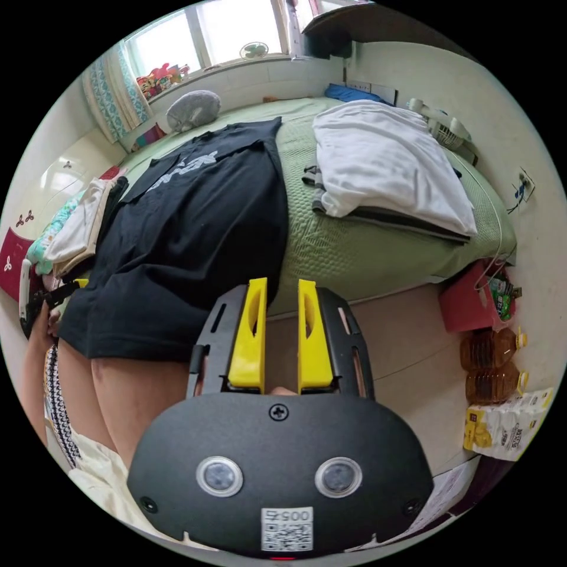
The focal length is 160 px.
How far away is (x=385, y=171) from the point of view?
14.6 centimetres

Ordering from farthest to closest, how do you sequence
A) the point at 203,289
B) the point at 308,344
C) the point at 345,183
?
the point at 203,289
the point at 345,183
the point at 308,344

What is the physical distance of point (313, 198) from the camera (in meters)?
0.179

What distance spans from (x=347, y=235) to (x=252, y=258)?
0.114 m

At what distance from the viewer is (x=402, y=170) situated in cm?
14.5

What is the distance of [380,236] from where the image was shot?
0.178 m

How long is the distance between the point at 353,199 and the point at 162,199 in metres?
0.351

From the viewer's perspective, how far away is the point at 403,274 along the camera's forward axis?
0.199 m

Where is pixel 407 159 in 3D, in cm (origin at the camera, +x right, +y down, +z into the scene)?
(16.7, -17.2, 14.6)

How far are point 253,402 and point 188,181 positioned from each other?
0.373m

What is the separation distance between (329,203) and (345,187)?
2.5 centimetres

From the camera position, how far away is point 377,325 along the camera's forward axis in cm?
54.2

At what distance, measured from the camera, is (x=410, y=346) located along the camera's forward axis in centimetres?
49.1

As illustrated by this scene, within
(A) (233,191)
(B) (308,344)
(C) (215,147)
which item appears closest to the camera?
(B) (308,344)

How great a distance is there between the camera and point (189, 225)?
0.648ft

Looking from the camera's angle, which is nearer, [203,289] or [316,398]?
[316,398]

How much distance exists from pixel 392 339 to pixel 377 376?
0.145 metres

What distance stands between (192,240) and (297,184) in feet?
0.516

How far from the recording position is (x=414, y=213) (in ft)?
0.504

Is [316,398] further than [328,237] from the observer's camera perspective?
No

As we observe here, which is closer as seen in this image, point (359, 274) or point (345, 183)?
point (345, 183)

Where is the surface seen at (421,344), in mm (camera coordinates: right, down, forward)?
(534, 229, 484)

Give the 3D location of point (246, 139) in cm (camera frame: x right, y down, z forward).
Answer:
(-8.6, -32.9, 27.7)
